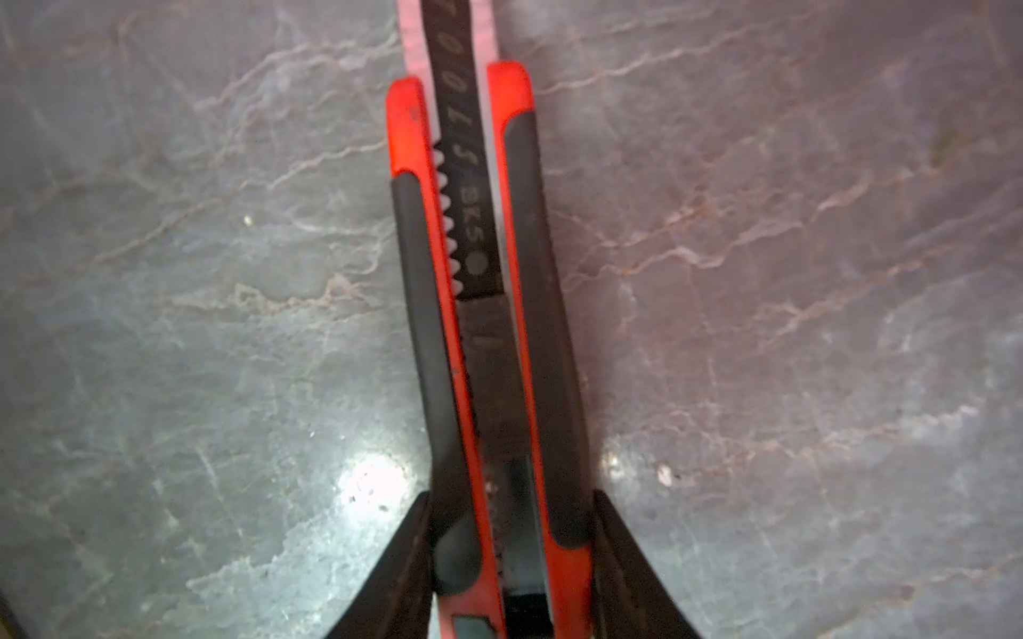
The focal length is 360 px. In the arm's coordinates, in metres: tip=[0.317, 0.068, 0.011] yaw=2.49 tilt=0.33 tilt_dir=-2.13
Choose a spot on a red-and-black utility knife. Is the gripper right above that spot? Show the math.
Red-and-black utility knife: at (559, 593)
Spot straight below the gripper: (501, 516)
Gap right in the image ~ 0.013 m
Gap up in the image ~ -0.004 m
Image right, in the arm's axes = (cos(yaw), sin(yaw)) = (cos(2.49), sin(2.49)) = (-0.795, 0.606)
Image up, in the arm's axes = (-sin(yaw), cos(yaw)) = (-0.606, -0.795)
Move = gap right * image right + gap up * image up = 0.013 * (-0.795, 0.606) + (-0.004) * (-0.606, -0.795) = (-0.008, 0.011) m
New position = tip + move = (0.317, 0.068) + (-0.008, 0.011) = (0.309, 0.079) m
Length of the move = sqrt((-0.008)**2 + 0.011**2) = 0.014 m
Lined up (within 0.02 m)? 0.014 < 0.02, so yes
